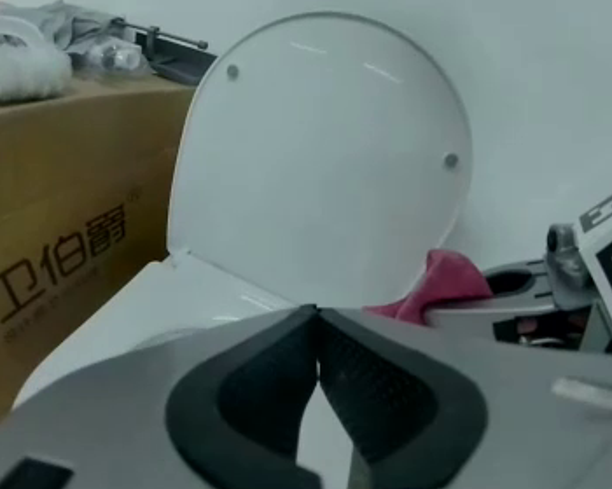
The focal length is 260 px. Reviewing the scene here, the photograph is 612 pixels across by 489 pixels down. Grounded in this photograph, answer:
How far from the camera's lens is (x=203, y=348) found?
0.083 meters

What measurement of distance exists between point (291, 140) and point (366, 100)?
98 millimetres

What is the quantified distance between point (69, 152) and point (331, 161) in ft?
1.065

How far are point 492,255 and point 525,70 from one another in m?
0.423

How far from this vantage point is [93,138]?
270 mm

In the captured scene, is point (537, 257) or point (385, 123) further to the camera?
point (537, 257)

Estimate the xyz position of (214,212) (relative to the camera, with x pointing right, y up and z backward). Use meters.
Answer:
(-0.129, 0.042, -0.358)

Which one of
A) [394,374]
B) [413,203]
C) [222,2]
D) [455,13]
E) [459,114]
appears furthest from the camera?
[222,2]

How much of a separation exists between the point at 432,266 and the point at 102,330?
0.374 meters

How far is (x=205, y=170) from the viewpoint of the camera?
1.074ft

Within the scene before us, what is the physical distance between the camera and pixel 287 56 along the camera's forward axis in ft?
0.790

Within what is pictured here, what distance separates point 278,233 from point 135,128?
27.2 centimetres

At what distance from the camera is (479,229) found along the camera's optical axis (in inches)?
21.50

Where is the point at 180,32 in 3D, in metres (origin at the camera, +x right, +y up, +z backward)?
(-0.299, 0.474, -0.445)

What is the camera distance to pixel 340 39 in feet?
0.728

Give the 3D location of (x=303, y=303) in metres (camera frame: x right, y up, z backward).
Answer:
(-0.004, -0.089, -0.407)

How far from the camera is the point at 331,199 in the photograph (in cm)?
31.3

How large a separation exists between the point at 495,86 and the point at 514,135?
0.110 meters

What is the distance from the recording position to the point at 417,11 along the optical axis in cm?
33.9

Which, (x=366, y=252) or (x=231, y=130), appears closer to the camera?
(x=231, y=130)

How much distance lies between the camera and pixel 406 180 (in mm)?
282

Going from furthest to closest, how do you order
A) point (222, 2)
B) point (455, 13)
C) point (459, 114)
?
1. point (222, 2)
2. point (455, 13)
3. point (459, 114)

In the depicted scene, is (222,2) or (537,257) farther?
(537,257)
